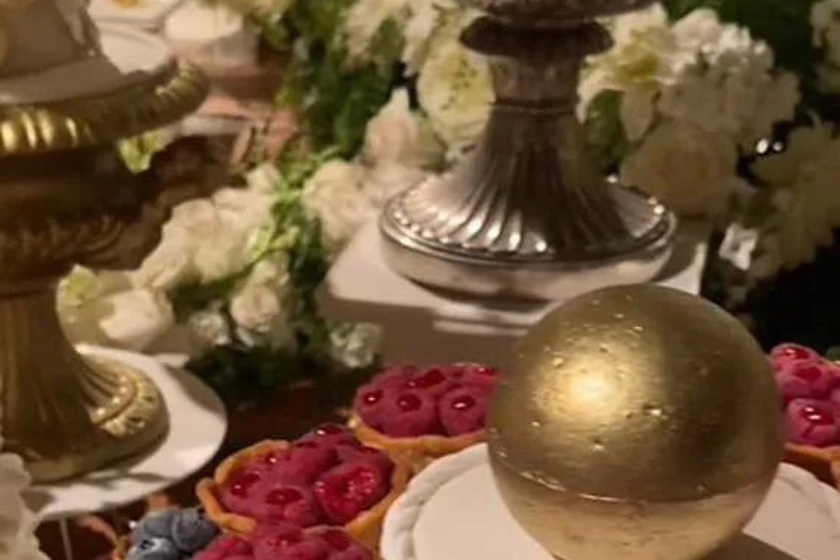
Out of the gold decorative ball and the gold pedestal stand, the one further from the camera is the gold pedestal stand.
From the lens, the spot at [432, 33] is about 122.9 centimeters away.
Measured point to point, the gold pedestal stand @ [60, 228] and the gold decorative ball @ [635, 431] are 37.9 centimeters apart.
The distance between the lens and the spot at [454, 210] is 114.7 centimeters.
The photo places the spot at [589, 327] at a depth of 66.0 centimeters.
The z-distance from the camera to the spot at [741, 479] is 65.2 centimeters.
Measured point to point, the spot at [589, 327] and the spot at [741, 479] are 5.8 centimeters apart.
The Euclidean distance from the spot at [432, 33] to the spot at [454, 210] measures 13.1 centimeters.
